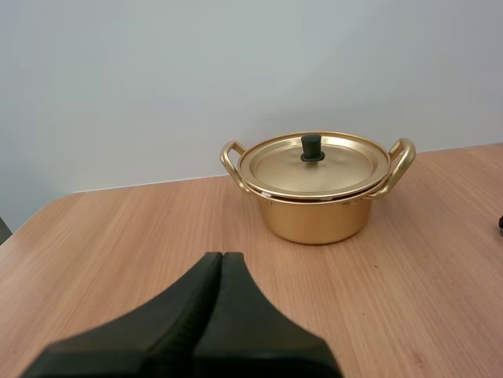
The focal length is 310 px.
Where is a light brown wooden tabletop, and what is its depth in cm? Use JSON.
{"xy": [118, 236], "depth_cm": 38.7}
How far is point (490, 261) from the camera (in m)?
0.28
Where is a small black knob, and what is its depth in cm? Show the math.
Position in the image: (312, 148)
Opposite edges: (312, 134), (312, 161)
Size in the image = 161 - 134 = 27 px
Real size ~ 3.0 cm
Distance = focal length * real size / size in the image = 310 * 3.0 / 27 = 34.4 cm
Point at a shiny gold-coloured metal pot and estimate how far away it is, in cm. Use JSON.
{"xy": [314, 220], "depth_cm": 30.2}
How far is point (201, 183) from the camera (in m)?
0.48
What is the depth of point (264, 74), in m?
0.43
